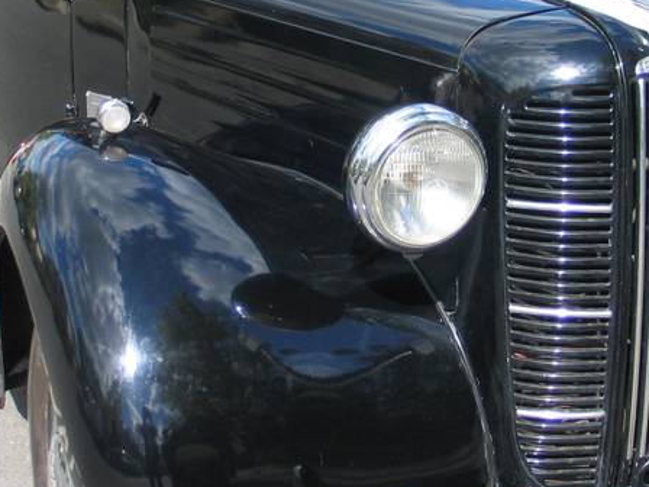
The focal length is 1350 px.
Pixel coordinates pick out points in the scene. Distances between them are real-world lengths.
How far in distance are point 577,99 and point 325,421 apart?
753mm

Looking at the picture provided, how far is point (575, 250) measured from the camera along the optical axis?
8.39ft

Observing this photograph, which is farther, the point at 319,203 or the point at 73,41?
the point at 73,41

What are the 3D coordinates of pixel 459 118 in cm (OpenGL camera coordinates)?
(25, 23, -246)

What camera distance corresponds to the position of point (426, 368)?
8.51 feet

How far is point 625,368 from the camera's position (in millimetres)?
2618

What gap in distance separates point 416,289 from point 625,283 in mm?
416

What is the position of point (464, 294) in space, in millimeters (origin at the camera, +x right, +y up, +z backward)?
(275, -101, -2661)

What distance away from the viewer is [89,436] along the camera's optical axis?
247 centimetres

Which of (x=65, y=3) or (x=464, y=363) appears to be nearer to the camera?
(x=464, y=363)

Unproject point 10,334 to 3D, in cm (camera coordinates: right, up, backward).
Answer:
(-77, -22, -330)

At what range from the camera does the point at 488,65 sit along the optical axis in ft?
8.40

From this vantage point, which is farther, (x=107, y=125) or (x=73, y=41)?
(x=73, y=41)

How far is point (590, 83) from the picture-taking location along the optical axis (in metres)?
2.49

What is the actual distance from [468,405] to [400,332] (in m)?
0.19

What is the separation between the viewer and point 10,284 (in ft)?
10.7

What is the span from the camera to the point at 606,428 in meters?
2.64

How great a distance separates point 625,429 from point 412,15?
938mm

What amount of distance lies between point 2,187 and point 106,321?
74 cm

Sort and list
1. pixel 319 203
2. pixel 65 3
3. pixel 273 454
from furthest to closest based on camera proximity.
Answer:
pixel 65 3 > pixel 319 203 > pixel 273 454

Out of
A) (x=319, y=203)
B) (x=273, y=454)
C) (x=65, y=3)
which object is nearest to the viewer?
(x=273, y=454)

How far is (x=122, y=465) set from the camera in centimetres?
241

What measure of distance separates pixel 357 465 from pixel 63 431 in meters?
0.68
